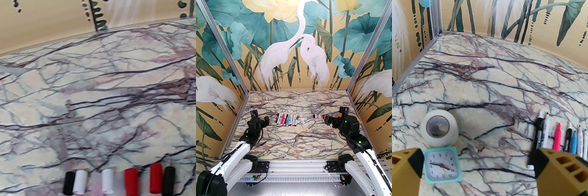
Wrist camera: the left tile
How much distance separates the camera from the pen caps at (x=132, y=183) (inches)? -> 12.7
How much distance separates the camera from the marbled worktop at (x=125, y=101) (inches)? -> 17.0
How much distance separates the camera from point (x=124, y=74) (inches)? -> 18.7
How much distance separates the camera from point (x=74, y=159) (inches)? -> 15.1
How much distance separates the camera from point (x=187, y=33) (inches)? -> 20.1
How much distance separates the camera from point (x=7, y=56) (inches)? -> 24.3
